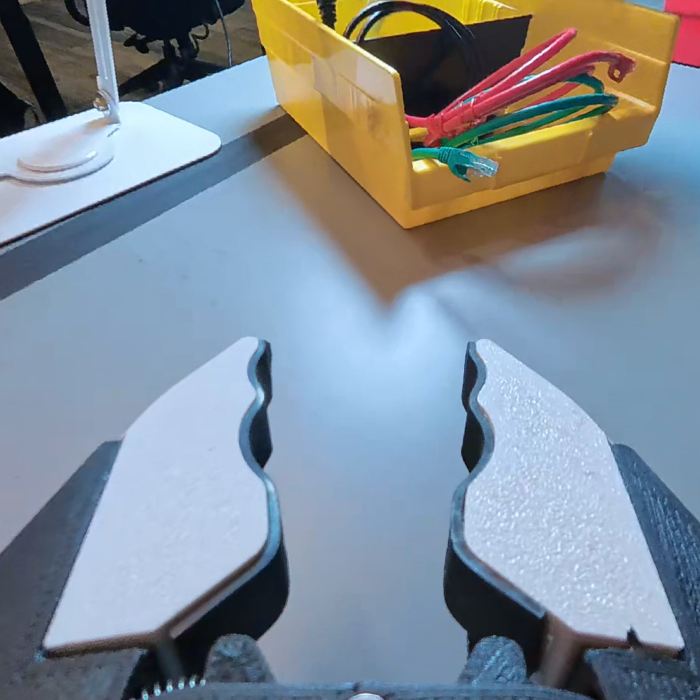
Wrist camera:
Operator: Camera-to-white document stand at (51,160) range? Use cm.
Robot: 43.2
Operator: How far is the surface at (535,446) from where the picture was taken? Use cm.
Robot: 8.9
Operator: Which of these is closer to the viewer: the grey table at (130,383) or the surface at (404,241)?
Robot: grey table at (130,383)
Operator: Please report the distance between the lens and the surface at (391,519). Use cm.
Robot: 20.7
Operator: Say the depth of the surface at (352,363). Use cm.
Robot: 27.2
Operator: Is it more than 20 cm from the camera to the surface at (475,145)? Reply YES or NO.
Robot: YES.
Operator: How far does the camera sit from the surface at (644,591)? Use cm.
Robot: 6.4
